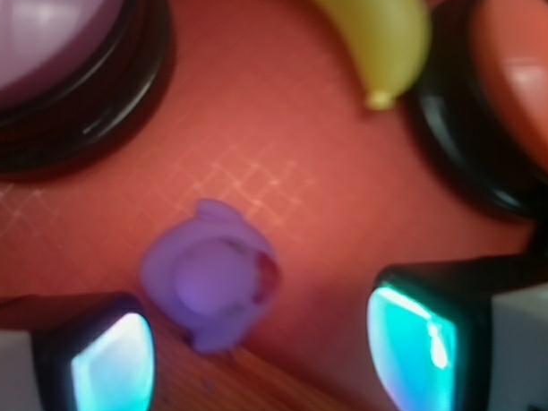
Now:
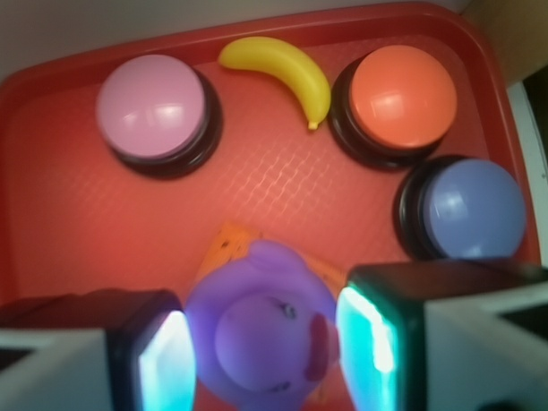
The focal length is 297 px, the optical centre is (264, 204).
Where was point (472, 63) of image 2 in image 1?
out of view
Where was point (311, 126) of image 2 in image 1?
[374, 102]
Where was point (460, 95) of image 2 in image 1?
out of view
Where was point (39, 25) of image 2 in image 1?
out of view
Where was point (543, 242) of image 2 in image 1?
out of view
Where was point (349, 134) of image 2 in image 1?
[465, 130]
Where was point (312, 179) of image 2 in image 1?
[364, 221]
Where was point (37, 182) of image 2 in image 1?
out of view
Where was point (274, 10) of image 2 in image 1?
out of view
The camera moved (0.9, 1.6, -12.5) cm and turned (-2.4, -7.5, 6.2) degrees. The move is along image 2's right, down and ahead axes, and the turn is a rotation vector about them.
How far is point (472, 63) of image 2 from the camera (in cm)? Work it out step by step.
Match in image 1: out of view, so can't triangulate
Estimated depth ≈ 21.6 cm
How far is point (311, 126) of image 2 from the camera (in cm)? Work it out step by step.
Match in image 1: (374, 102)
Lens distortion: small
With the camera's turn undone = (374, 102) rotated by (2.4, 7.5, -6.2) degrees = (409, 67)
Disparity in x = 409 − 311 = 98 px
Pixels from centre = 409 − 264 = 145 px
Depth = (focal length × move right − pixels from centre × move ahead) ÷ disparity = (297 × 0.9 − 145 × (-12.5)) ÷ 98 = (267.3 − (-1812.5)) ÷ 98 = 2079.8 ÷ 98 = 21.2 cm
